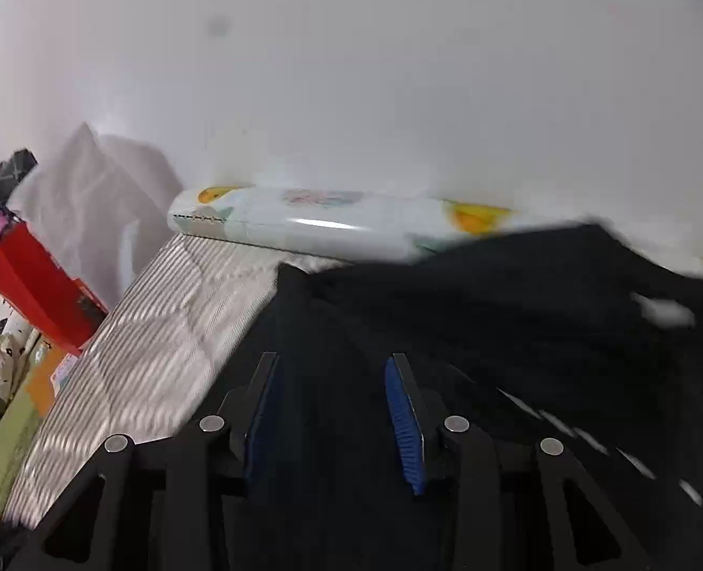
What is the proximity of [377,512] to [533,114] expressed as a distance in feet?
0.770

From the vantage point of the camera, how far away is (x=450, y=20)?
0.462ft

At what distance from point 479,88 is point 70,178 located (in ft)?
1.376

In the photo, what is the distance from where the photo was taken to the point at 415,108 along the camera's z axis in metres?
0.194

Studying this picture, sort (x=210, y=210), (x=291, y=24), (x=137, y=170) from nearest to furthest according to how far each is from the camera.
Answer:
(x=291, y=24) → (x=210, y=210) → (x=137, y=170)

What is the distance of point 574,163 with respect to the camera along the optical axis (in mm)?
173

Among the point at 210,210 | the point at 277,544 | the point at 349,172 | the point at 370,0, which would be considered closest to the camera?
the point at 277,544

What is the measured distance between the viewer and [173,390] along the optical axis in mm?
184

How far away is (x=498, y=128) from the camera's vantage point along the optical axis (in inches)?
7.16

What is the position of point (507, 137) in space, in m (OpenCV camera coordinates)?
(0.105, -0.097, 0.183)

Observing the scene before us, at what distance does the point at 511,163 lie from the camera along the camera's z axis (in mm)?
194

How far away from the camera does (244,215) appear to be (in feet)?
0.854

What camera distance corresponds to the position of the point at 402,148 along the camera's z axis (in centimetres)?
21.9

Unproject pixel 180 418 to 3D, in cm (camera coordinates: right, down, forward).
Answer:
(-10.4, 8.3, 16.9)

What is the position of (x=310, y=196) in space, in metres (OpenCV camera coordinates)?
(-0.031, -0.069, 0.245)

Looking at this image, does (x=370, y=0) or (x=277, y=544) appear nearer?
(x=277, y=544)

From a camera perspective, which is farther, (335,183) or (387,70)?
(335,183)

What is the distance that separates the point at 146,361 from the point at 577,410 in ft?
0.891

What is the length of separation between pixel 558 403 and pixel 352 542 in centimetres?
11.6

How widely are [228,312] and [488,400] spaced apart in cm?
17.6

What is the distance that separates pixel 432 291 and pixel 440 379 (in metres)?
0.049

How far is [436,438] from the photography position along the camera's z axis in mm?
73

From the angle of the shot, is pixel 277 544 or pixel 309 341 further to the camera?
pixel 309 341
